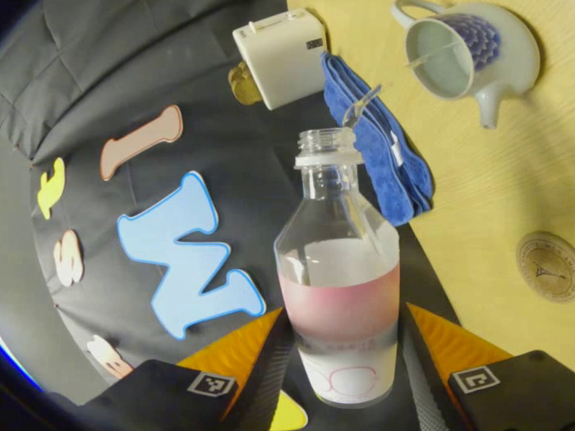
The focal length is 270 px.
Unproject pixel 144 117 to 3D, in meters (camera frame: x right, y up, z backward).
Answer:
(-0.433, 0.301, -0.632)

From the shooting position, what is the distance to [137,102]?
0.64 m

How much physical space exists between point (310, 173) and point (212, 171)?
50.9 cm

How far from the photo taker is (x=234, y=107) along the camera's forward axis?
0.58m

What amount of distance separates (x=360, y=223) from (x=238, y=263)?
47.9 cm

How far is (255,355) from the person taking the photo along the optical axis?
0.324 ft

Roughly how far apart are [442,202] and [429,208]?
0.04m

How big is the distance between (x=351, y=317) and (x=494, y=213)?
0.821 feet

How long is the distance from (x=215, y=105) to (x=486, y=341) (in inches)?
27.17

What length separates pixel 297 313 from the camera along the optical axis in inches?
4.55

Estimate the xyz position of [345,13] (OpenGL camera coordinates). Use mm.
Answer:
(67, 337, -270)

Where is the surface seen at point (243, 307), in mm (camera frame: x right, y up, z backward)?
(-103, -227, -538)

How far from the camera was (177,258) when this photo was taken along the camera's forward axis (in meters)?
0.57

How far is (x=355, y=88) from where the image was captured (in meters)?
0.38

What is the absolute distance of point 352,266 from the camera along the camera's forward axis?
99 mm

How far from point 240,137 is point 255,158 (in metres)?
0.07

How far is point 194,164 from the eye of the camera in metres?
0.58

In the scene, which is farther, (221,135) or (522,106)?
(221,135)

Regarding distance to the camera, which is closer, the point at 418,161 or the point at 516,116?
the point at 516,116

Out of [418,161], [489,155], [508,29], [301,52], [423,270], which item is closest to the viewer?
[508,29]

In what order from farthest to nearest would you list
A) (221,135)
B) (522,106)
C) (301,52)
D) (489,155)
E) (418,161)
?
(221,135) → (301,52) → (418,161) → (489,155) → (522,106)

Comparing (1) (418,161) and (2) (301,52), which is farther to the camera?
(2) (301,52)

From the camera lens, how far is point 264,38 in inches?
14.35
